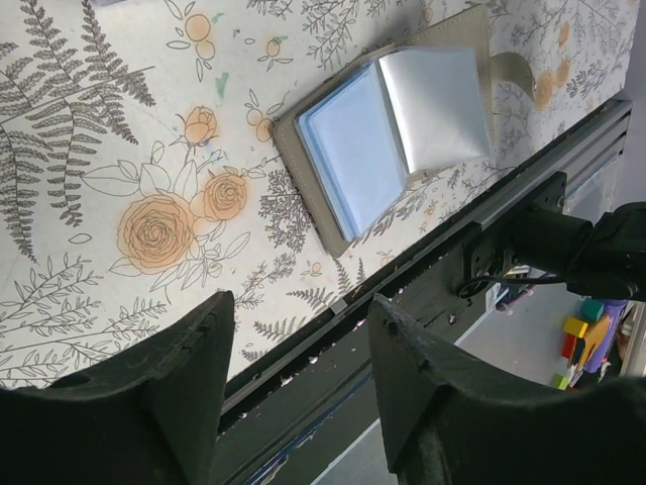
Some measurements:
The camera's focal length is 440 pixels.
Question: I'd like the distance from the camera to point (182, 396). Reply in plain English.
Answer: The z-distance from the camera to point (182, 396) is 8.2 centimetres.

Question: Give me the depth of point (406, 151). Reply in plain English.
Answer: From where the picture was taken, point (406, 151) is about 31.4 centimetres away.

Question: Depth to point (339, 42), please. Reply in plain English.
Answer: The camera depth at point (339, 42) is 25.5 centimetres.

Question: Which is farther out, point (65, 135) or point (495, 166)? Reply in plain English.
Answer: Between point (65, 135) and point (495, 166), the more distant from the lens is point (495, 166).

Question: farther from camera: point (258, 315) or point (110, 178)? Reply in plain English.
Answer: When point (258, 315) and point (110, 178) are compared by camera distance, the farther is point (258, 315).

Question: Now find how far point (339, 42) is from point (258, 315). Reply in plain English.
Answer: The vector from point (258, 315) to point (339, 42) has a length of 17.3 centimetres.

